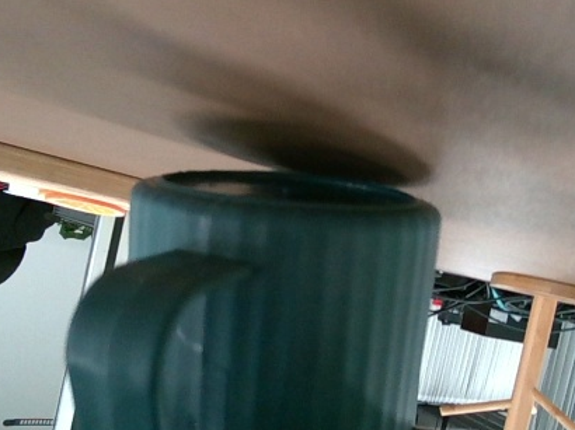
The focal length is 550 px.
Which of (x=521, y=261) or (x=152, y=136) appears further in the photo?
(x=521, y=261)

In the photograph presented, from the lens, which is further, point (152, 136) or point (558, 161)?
point (152, 136)

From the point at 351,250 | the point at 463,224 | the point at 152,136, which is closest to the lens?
the point at 351,250

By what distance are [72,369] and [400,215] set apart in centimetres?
6.9

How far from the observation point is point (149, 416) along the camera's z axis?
0.084 m

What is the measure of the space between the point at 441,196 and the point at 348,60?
0.332 ft

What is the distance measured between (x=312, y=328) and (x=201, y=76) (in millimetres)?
53

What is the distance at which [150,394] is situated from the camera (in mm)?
83

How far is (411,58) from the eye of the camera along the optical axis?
0.247ft

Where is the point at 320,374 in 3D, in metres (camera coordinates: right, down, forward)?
(0.007, 0.032, 0.107)

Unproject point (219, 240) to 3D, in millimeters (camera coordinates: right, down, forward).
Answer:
(-13, 5, 105)

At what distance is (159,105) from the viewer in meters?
0.135

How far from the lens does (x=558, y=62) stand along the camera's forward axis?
67 millimetres

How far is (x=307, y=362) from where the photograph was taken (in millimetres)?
106

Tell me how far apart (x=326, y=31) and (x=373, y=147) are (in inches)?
2.29

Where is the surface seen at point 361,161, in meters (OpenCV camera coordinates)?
(0.020, -0.014, 0.148)

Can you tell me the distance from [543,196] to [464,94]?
72 millimetres

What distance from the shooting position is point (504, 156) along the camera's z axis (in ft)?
0.370

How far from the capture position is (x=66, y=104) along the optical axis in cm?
16.1

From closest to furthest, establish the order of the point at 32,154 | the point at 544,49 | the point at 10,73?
the point at 544,49
the point at 10,73
the point at 32,154

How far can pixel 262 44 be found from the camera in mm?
82
